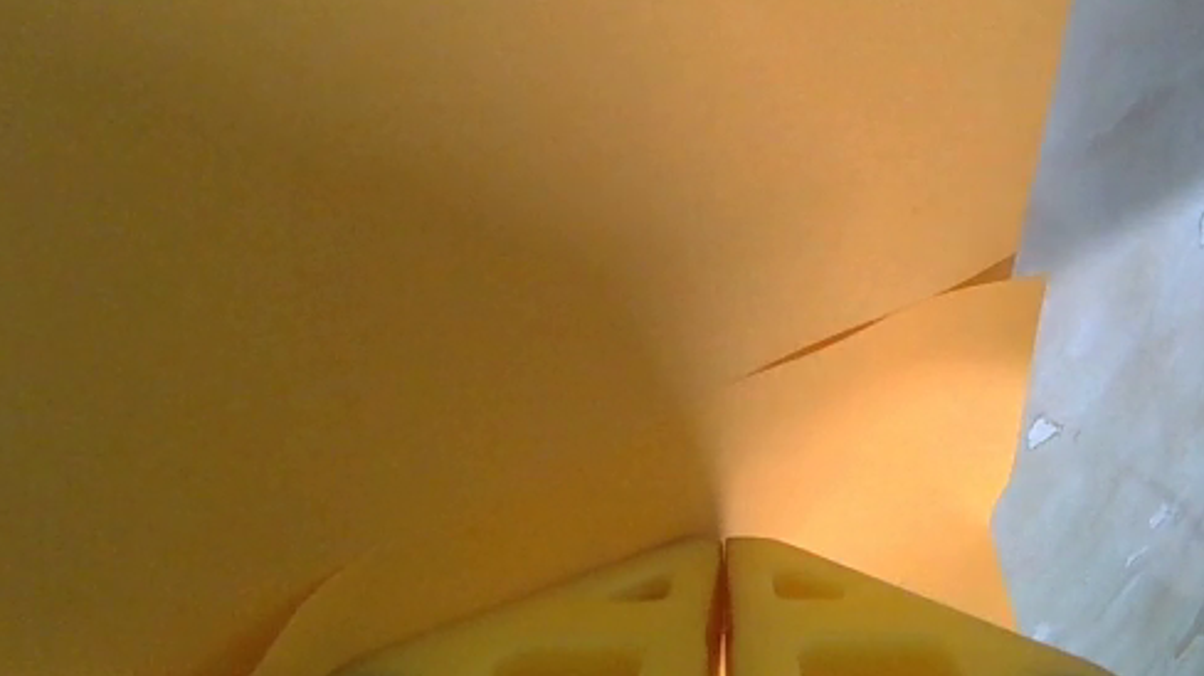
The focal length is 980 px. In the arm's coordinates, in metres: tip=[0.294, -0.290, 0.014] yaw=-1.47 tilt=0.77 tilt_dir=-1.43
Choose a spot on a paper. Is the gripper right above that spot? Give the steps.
Paper: pixel (482, 38)
Where the gripper would land: (713, 581)
Error right in the picture ≈ -0.020 m
Error up in the picture ≈ 0.056 m
Picture right, in the arm's axes = (cos(yaw), sin(yaw)) = (cos(-1.47), sin(-1.47)) = (0.101, -0.995)
Picture up, in the arm's axes = (-sin(yaw), cos(yaw)) = (0.995, 0.101)
Move = error right × picture right + error up × picture up = -0.020 × (0.101, -0.995) + 0.056 × (0.995, 0.101) = (0.054, 0.026) m
Goal = tip + move = (0.294, -0.290) + (0.054, 0.026) = (0.348, -0.264) m
Length of the move = √(0.054² + 0.026²) = 0.060 m
Lined up (within 0.02 m)? 0.060 ≥ 0.02, so no
